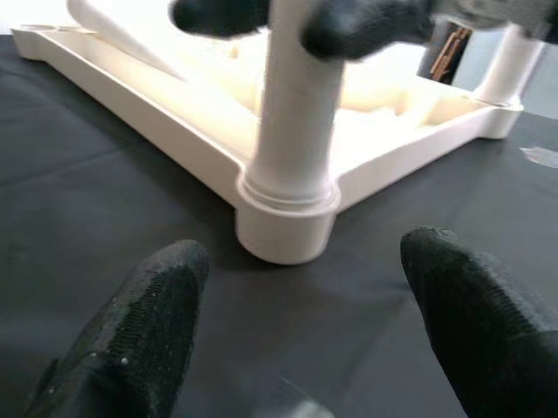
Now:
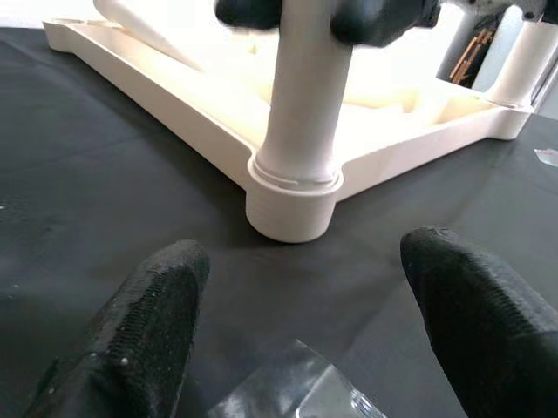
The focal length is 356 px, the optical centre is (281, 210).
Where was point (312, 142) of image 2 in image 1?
[306, 159]
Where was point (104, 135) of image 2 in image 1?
[80, 151]
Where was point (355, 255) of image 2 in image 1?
[354, 274]
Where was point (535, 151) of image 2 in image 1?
[523, 149]
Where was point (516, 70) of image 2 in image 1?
[504, 68]
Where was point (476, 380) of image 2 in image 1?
on the gripper
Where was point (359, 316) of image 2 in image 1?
[364, 344]
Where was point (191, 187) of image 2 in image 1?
[176, 206]
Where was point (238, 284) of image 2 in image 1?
[232, 315]
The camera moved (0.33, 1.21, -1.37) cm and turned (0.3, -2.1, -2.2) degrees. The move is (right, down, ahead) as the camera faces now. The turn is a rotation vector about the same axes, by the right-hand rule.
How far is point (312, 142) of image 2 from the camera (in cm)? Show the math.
Same point in image 1: (306, 159)
Lens distortion: small
With the camera's turn undone = (306, 159) rotated by (-0.3, 2.1, 2.2) degrees = (321, 162)
Shift in y = 162 - 142 = 20 px
Pixels from centre = 162 - 210 = -48 px
Depth = (focal length * move down - pixels from centre * move ahead) / shift = (356 * 1.21 - (-48) * (-1.37)) / 20 = (430.76 - 65.76) / 20 = 365 / 20 = 18.2 cm
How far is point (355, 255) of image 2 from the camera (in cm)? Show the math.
Same point in image 1: (354, 274)
Lens distortion: small
With the camera's turn undone = (354, 274) rotated by (-0.3, 2.1, 2.2) degrees = (365, 279)
Shift in y = 279 - 255 = 24 px
Pixels from centre = 279 - 210 = 69 px
Depth = (focal length * move down - pixels from centre * move ahead) / shift = (356 * 1.21 - 69 * (-1.37)) / 24 = (430.76 - (-94.53)) / 24 = 525.29 / 24 = 21.9 cm
